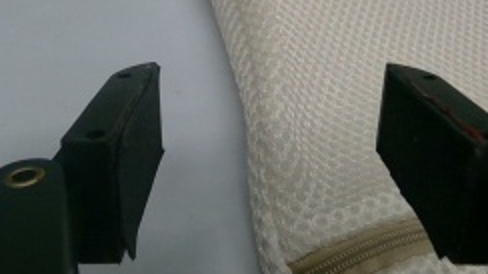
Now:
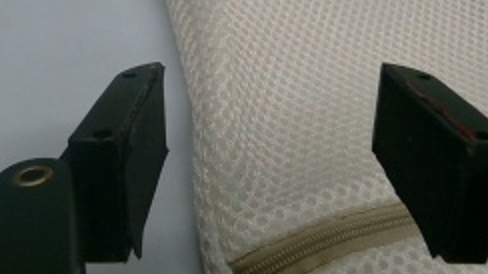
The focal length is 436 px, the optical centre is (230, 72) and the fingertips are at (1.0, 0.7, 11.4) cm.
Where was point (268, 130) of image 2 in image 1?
[319, 135]
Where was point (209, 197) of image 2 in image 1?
[266, 197]
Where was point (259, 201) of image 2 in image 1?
[317, 202]
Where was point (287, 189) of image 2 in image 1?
[343, 191]
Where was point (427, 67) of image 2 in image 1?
[470, 80]
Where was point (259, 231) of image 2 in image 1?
[318, 231]
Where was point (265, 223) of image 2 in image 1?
[324, 223]
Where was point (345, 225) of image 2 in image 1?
[404, 228]
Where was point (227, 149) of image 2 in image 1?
[284, 150]
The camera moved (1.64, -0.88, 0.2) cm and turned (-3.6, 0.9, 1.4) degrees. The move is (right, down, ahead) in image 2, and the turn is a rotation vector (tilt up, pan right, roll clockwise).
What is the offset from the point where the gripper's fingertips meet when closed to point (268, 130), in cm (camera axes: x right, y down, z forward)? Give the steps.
In image 1: (319, 135)
Lens distortion: small
Corrected for the turn = (319, 135) rotated by (3.6, -0.9, -1.4) degrees = (312, 105)
Shift in x = 312 − 268 = 44 px
Pixels from centre = 312 − 230 = 82 px
Depth = (focal length × move right − pixels from centre × move ahead) / shift = (436 × 1.64 − 82 × 0.2) / 44 = (715.04 − 16.4) / 44 = 698.64 / 44 = 15.9 cm
Right of the camera = (x − centre x) × depth / focal length = (268 − 230) × 15.9 / 436 = 1.4 cm
Down from the camera = (y − centre y) × depth / focal length = (130 − 72) × 15.9 / 436 = 2.1 cm
Offset = (right, down, depth) − fingertips = (1.4, 2.1, 15.9) − (1.0, 0.7, 11.4) = (0.4, 1.4, 4.5) cm
Between the fingers? no
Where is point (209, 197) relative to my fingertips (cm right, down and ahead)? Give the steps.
In image 1: (266, 197)
Lens distortion: small
Corrected for the turn = (266, 197) rotated by (3.6, -0.9, -1.4) degrees = (261, 167)
Shift in x = 261 − 209 = 52 px
Pixels from centre = 261 − 230 = 31 px
Depth = (focal length × move right − pixels from centre × move ahead) / shift = (436 × 1.64 − 31 × 0.2) / 52 = (715.04 − 6.2) / 52 = 708.84 / 52 = 13.6 cm
Right of the camera = (x − centre x) × depth / focal length = (209 − 230) × 13.6 / 436 = -0.7 cm
Down from the camera = (y − centre y) × depth / focal length = (197 − 72) × 13.6 / 436 = 3.9 cm
Offset = (right, down, depth) − fingertips = (-0.7, 3.9, 13.6) − (1.0, 0.7, 11.4) = (-1.7, 3.2, 2.2) cm
Between the fingers? no
